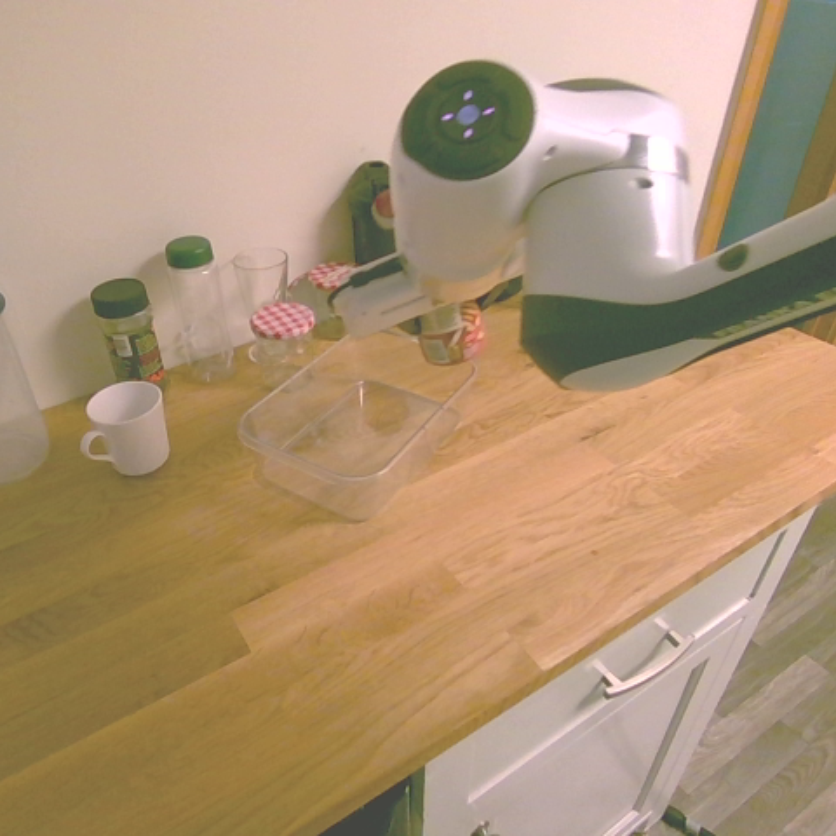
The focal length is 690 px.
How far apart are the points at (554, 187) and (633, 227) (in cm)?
5.4
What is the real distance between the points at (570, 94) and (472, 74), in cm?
5.7
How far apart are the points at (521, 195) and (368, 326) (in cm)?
22.2
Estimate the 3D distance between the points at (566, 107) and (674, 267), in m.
0.104
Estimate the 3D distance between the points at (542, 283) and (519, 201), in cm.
4.8
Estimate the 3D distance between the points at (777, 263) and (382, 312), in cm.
30.7
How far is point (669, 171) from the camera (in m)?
0.381
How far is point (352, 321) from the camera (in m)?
0.561
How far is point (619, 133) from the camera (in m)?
0.379
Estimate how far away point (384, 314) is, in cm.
57.0
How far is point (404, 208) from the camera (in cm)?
41.3
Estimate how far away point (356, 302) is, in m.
0.539
